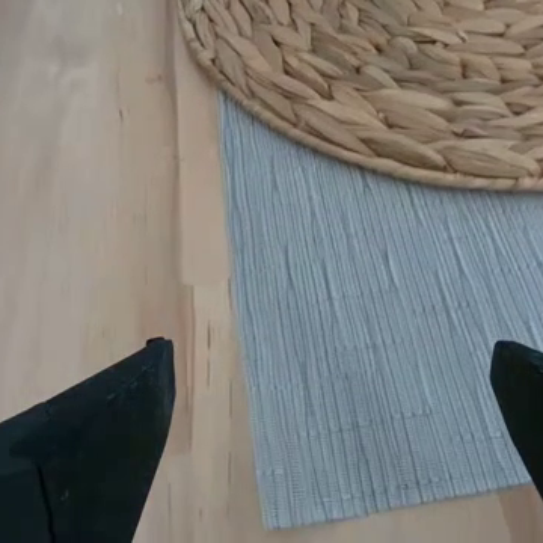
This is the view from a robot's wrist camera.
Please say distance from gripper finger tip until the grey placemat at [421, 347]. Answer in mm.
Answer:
104 mm
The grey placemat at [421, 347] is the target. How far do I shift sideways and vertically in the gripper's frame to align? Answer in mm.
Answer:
right 42 mm / down 44 mm
